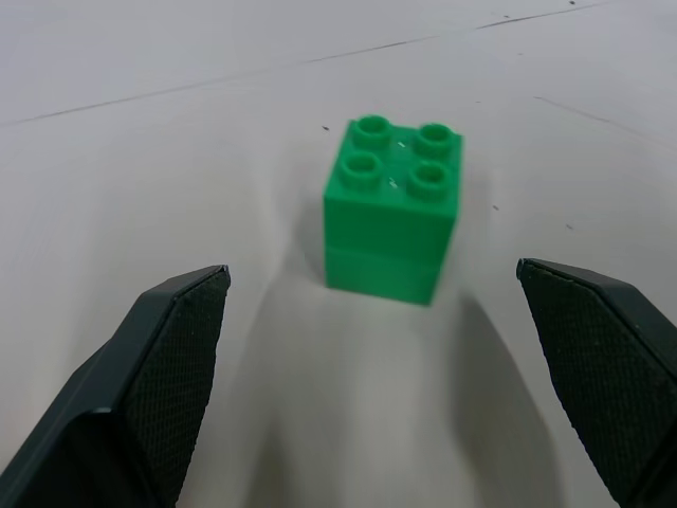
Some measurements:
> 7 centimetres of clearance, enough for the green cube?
Yes.
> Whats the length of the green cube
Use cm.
4.7 centimetres.
